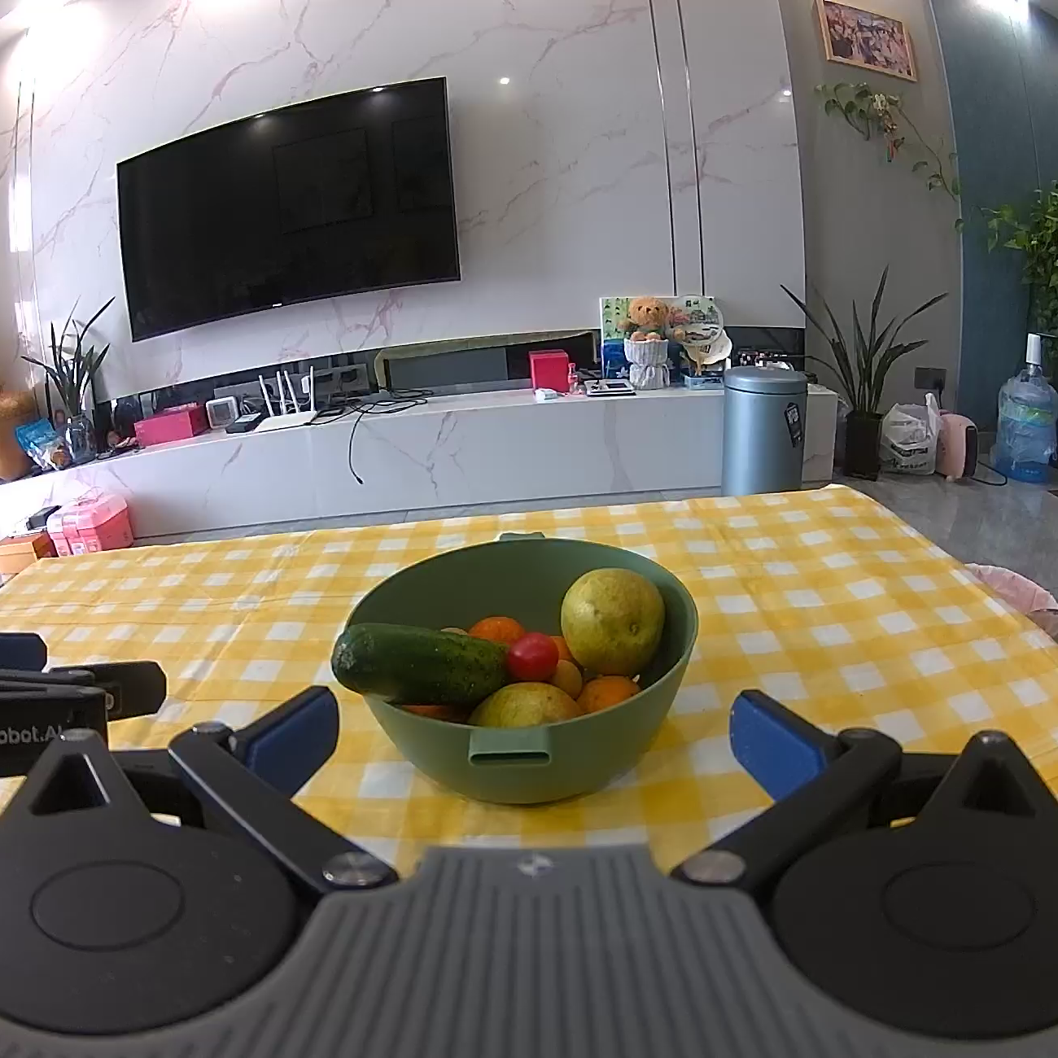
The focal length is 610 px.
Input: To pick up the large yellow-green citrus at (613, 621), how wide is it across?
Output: 60 millimeters.
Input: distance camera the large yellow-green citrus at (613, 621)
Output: 332 millimeters.
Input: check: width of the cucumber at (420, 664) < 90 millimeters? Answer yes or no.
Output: Yes.
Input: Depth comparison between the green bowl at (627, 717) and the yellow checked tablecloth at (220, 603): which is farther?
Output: The yellow checked tablecloth.
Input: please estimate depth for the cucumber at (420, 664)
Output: 264 millimeters.
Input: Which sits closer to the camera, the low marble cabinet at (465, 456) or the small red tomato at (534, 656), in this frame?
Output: The small red tomato.
